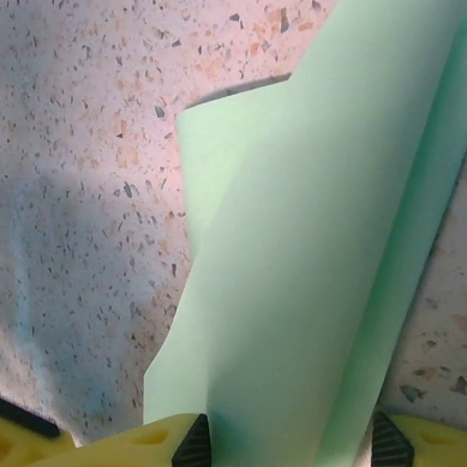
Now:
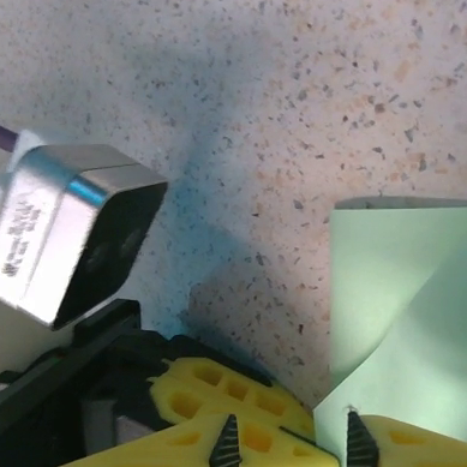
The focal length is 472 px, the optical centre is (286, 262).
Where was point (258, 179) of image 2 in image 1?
[119, 90]
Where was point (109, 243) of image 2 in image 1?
moved
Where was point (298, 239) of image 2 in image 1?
[162, 156]
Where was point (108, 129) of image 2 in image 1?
out of view
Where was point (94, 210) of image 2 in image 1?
out of view
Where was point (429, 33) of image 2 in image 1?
out of view
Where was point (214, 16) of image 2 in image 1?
out of view
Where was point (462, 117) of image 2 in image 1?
out of view
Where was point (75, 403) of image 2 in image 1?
out of view
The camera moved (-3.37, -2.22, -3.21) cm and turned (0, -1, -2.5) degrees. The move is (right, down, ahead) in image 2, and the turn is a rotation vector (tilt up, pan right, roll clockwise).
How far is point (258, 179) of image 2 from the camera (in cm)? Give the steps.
In image 1: (119, 90)
Lens distortion: small
Corrected for the turn = (119, 90) rotated by (0, 1, 2.5) degrees = (136, 84)
Shift in x = 136 − 258 = -122 px
Pixels from centre = 136 − 286 = -150 px
Depth = (focal length × move right − pixels from centre × move ahead) ÷ shift = (472 × (-3.37) − (-150) × (-3.21)) ÷ (-122) = (-1590.64 − 481.5) ÷ (-122) = -2072.14 ÷ (-122) = 17.0 cm
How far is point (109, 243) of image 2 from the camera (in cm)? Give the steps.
In image 1: it moved, so can't triangulate
Depth ≈ 12.6 cm
